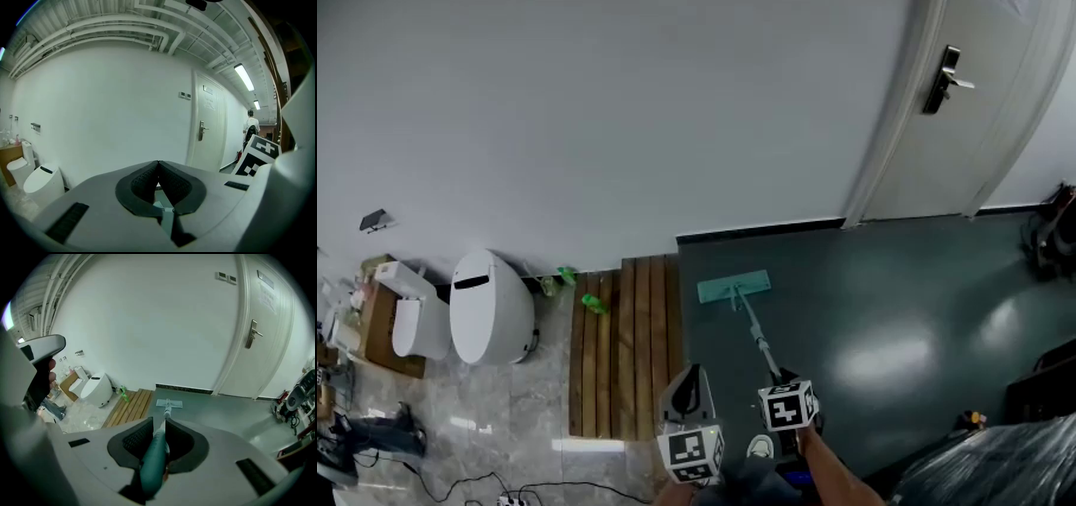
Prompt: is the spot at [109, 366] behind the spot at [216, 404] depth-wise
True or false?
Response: True.

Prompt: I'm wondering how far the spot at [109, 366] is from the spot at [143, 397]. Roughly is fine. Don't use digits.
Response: Ninety-five centimetres.

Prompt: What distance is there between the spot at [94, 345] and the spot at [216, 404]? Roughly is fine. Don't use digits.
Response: Two hundred forty-nine centimetres.

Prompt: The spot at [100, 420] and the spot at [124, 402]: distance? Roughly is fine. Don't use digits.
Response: Sixty-eight centimetres.

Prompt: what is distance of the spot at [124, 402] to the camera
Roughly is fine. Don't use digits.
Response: One hundred forty-five centimetres.

